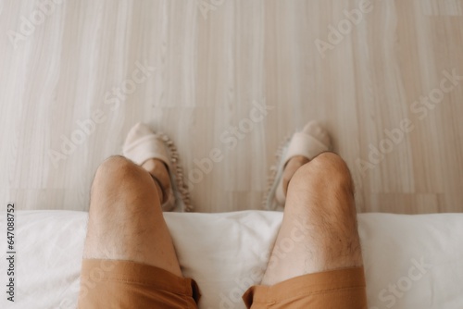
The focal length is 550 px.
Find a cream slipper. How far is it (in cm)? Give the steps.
Pixel: (164, 153)
Edge pixels: (134, 125), (191, 210)
Apparent size = sqrt((191 - 134)^2 + (210 - 125)^2) = 102 px
True size ≈ 25.0 cm
Depth = focal length * true size / apparent size = 550 * 25.0 / 102 = 134.8 cm
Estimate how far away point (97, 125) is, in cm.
138.8
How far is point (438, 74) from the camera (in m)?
1.40
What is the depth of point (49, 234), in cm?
109.8
